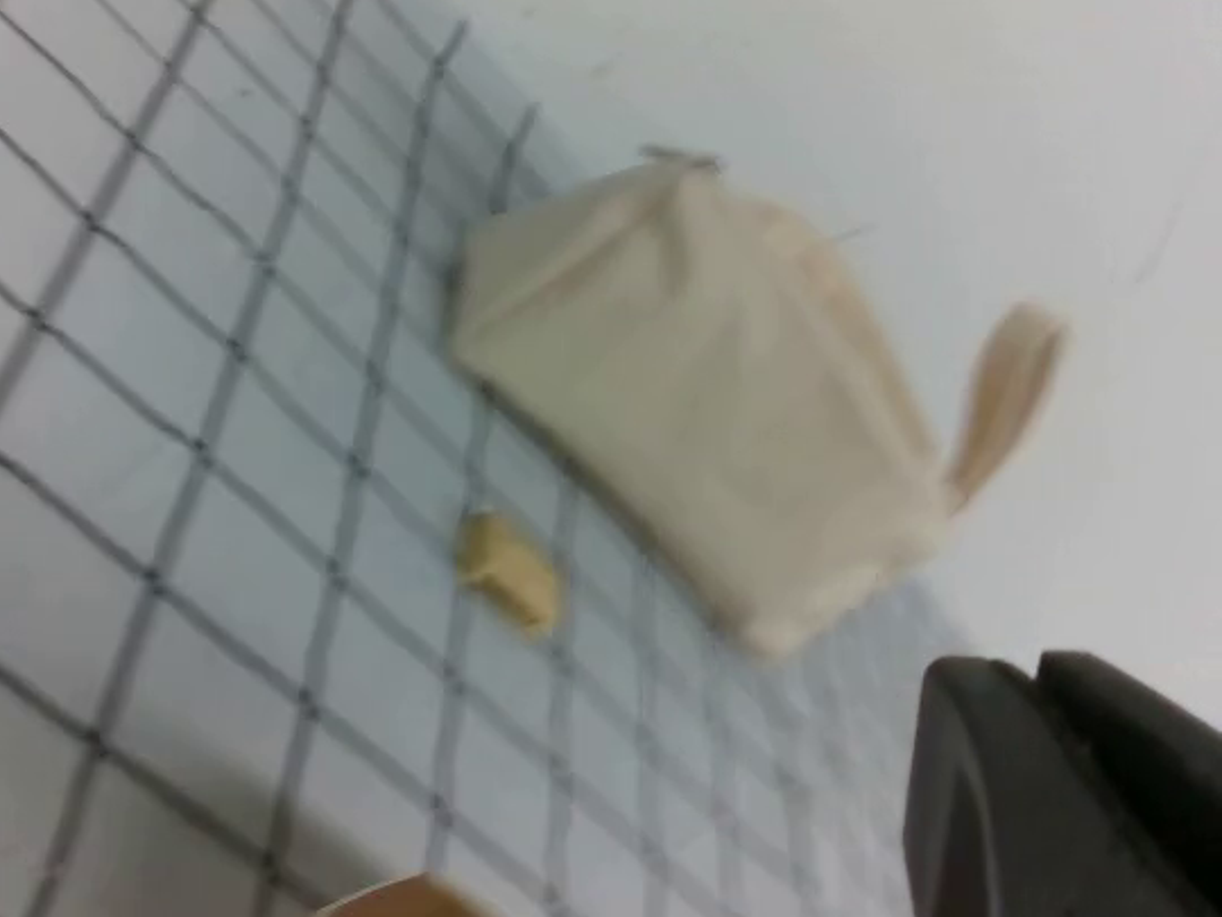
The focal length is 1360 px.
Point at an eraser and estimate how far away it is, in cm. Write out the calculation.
Position in the image: (510, 573)
Opposite edges: (459, 530), (559, 608)
Size in pixels = sqrt((559 - 459)**2 + (608 - 530)**2) = 127 px
Actual size ~ 4.1 cm
Depth = focal length * actual size / size in pixels = 1360 * 4.1 / 127 = 43.9 cm
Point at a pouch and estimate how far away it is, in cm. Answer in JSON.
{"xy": [702, 395], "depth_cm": 45.7}
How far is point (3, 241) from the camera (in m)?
0.31
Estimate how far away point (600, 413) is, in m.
0.47
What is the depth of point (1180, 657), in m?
0.86
